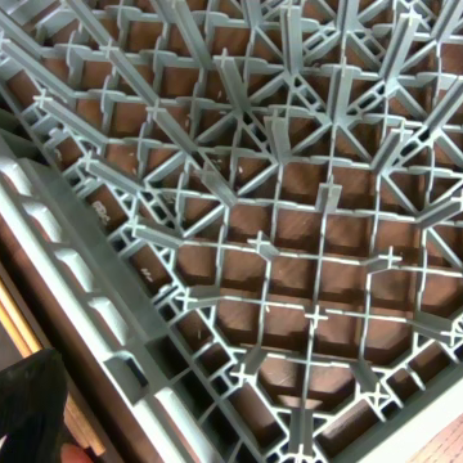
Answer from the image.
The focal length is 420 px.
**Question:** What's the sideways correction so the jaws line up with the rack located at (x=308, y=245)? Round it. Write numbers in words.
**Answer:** right by two centimetres

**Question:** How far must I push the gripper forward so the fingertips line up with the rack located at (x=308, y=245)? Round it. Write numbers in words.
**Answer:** twenty-two centimetres

